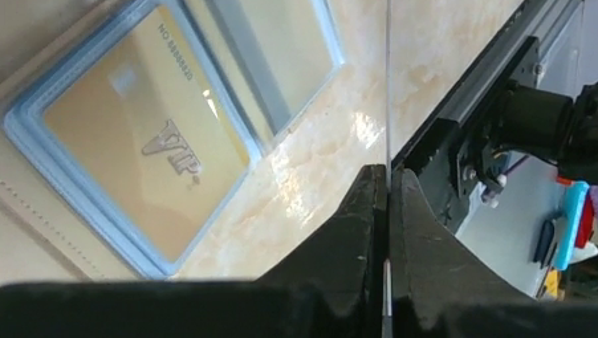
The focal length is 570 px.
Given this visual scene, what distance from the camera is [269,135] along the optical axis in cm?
25.9

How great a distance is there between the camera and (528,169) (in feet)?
2.251

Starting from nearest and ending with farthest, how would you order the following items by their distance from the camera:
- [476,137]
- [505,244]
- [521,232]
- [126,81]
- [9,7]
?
[9,7]
[126,81]
[476,137]
[505,244]
[521,232]

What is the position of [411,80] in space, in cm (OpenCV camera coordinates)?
(7.6, -6.0, 37.6)

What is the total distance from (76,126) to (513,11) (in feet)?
1.471

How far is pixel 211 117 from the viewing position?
0.229m

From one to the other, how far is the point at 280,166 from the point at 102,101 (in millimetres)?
112

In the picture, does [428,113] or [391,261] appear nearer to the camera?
[391,261]

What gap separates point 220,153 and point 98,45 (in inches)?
2.76

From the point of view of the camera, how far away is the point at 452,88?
44.2 centimetres

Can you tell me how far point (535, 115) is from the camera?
0.482 metres

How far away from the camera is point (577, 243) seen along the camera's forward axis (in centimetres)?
98.1

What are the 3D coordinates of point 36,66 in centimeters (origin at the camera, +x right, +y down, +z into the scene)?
(-7.6, -3.0, 17.8)

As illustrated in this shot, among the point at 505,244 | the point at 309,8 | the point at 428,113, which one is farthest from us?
the point at 505,244

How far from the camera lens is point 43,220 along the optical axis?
7.74 inches

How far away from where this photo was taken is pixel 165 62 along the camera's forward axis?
0.675 feet

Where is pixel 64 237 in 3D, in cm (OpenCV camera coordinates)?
(-7.6, 2.2, 20.5)

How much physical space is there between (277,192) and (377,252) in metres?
0.204

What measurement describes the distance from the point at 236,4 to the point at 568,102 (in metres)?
0.368

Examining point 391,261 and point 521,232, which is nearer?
point 391,261

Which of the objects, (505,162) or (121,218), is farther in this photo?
(505,162)

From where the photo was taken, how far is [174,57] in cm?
20.8

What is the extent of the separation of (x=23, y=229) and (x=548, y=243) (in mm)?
825
